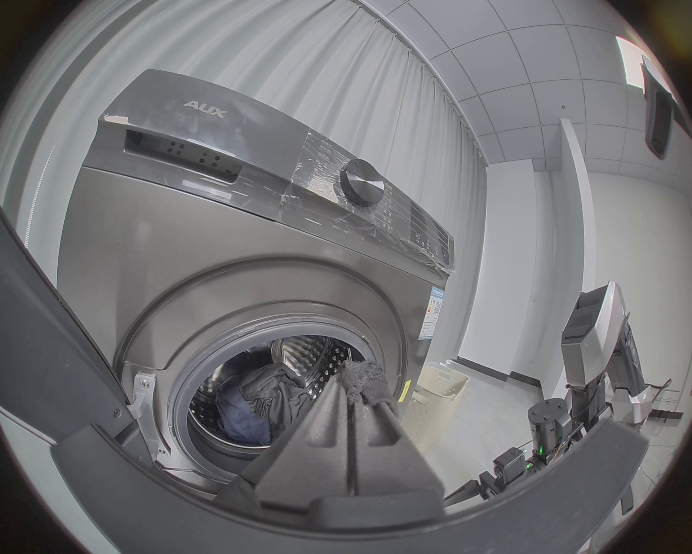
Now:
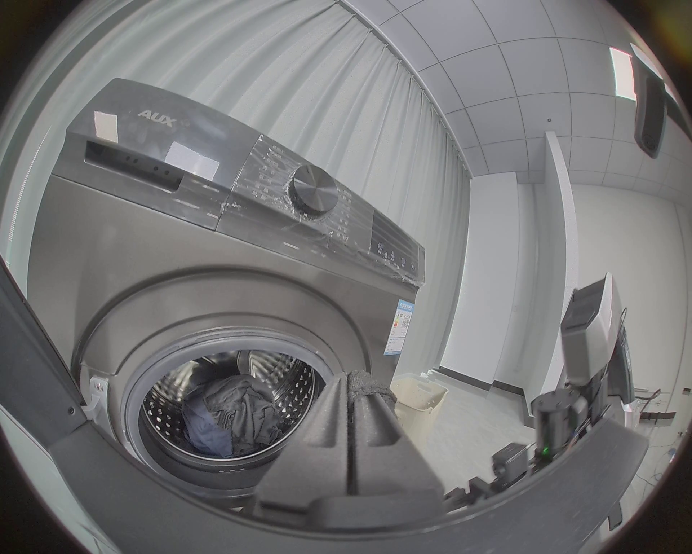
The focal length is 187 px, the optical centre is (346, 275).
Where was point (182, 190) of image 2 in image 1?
[241, 181]
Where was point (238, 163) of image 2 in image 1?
[293, 156]
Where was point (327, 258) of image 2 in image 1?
[374, 247]
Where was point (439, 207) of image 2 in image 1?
[457, 196]
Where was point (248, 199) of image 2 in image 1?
[306, 191]
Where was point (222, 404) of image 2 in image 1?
[259, 392]
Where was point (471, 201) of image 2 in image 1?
[488, 189]
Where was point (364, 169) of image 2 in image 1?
[383, 159]
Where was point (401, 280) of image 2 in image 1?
[435, 268]
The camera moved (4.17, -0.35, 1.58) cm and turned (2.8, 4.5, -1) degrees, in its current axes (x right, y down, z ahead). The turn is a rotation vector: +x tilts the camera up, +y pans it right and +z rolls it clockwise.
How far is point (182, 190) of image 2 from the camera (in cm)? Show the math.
Match in image 1: (241, 181)
Lens distortion: too large to triangulate
Estimated depth ≈ 12.4 cm
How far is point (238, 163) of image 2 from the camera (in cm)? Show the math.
Match in image 1: (293, 156)
Lens distortion: too large to triangulate
Estimated depth ≈ 15.0 cm
